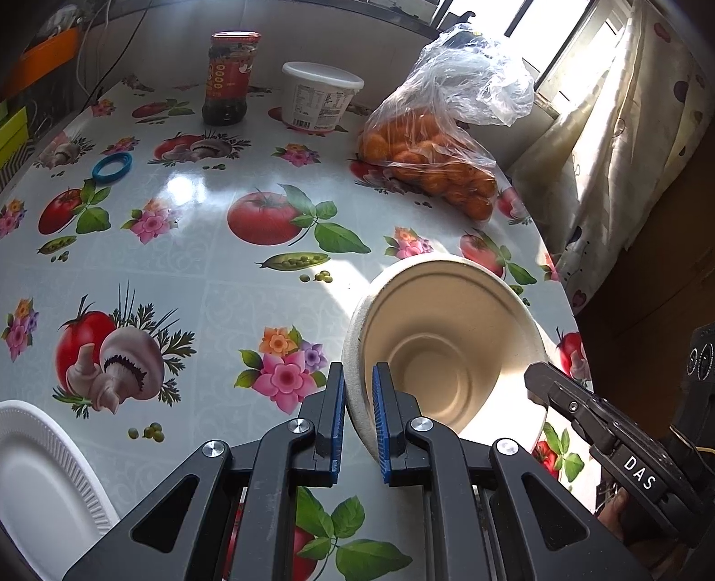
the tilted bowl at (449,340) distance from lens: 0.18 m.
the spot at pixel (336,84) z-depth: 0.28 m.
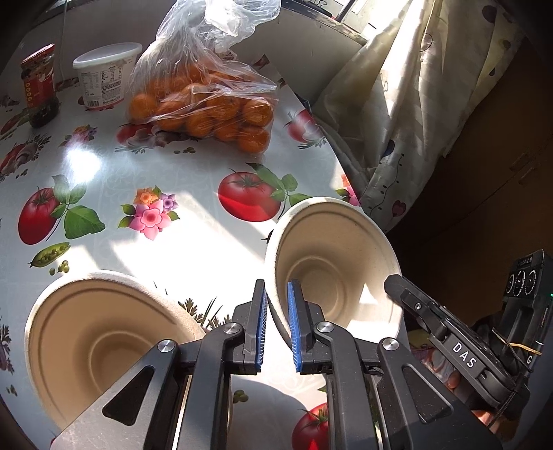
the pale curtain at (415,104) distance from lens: 0.30 m.
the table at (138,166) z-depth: 0.19 m.
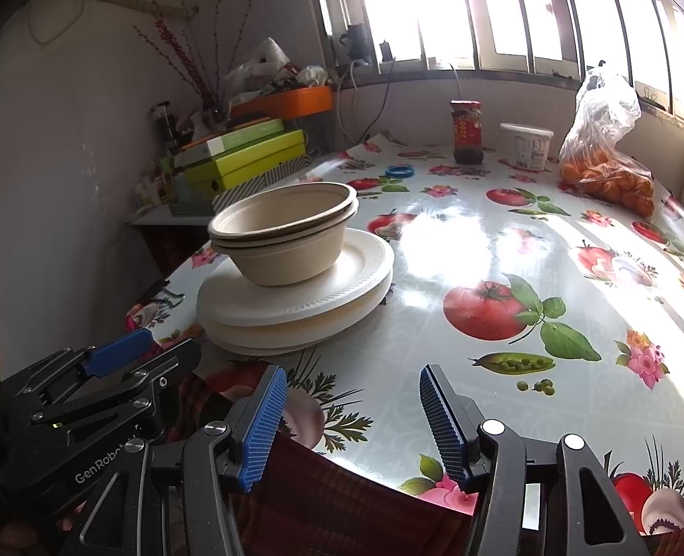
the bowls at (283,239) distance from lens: 0.19 m.
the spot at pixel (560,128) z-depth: 0.48 m.
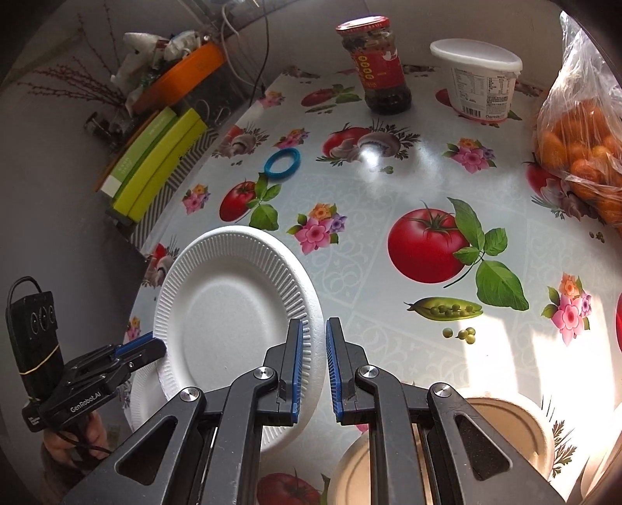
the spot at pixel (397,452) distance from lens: 0.04 m.
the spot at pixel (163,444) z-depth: 0.05 m.
